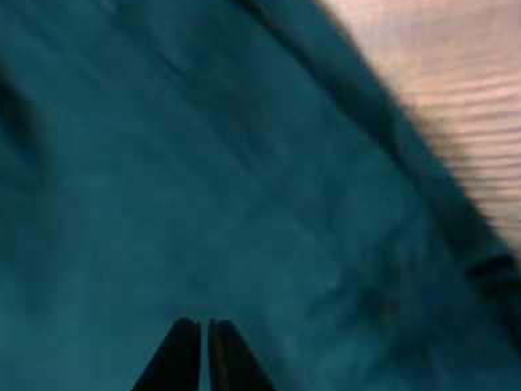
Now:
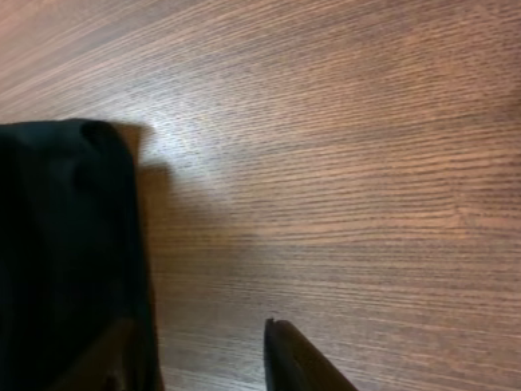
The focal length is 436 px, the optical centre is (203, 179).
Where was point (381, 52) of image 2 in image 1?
out of view
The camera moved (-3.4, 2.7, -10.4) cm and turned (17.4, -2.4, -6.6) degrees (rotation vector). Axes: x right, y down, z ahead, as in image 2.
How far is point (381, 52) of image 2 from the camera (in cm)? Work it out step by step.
Match in image 1: out of view, so can't triangulate
Depth ≈ 21.4 cm
